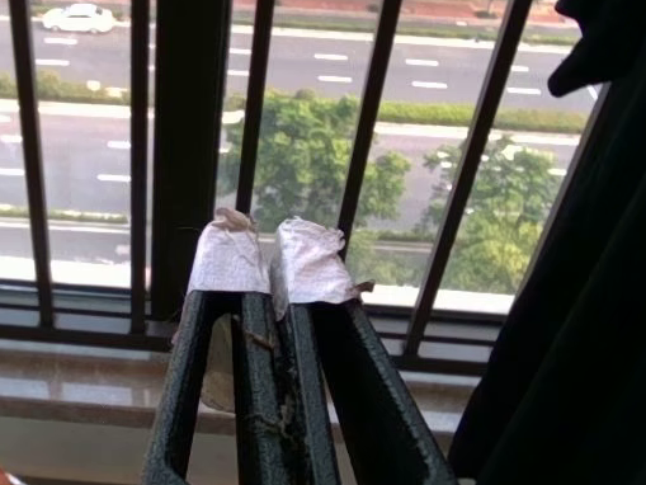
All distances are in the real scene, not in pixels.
Distance from the spot at pixel [81, 441] to the spot at pixel [39, 140]?

47.5 cm

Distance from the spot at pixel [427, 193] to the spot at pixel [145, 180]?

34.9 cm

Distance from the spot at pixel [156, 46] to the spot at pixel [114, 217]?

27.6 cm

From the viewpoint of this shot, is the spot at pixel [53, 271] under 65 cm away?

no

Along the viewing direction, how far away is the spot at pixel [156, 46]?

89.7 cm

What distance separates the spot at pixel [145, 180] from the camera?

102.4 cm

Which sits in front relative to the camera, the spot at pixel [81, 441] or the spot at pixel [39, 140]?

the spot at pixel [39, 140]

The spot at pixel [114, 217] — depth?

108.3 cm

